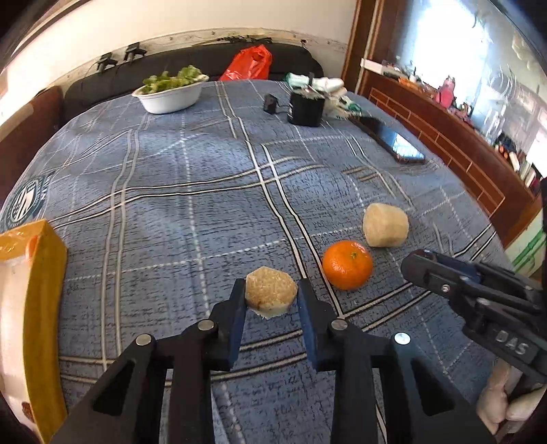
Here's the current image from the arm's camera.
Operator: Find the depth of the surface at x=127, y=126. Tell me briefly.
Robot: Estimated at 28.0 cm.
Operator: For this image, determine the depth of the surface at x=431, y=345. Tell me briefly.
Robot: Roughly 11.4 cm.
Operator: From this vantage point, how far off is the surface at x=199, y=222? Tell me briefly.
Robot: Approximately 16.5 cm.
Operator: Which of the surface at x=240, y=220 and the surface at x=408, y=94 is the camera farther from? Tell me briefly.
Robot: Farther: the surface at x=408, y=94
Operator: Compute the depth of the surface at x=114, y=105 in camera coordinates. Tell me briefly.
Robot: Maybe 34.7 cm.
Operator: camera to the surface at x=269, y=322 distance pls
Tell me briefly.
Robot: About 12.5 cm.
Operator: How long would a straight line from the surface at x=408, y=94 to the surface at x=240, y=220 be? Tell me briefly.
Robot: I get 109.3 cm.
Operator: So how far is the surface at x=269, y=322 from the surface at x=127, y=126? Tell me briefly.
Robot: It's about 39.3 cm.
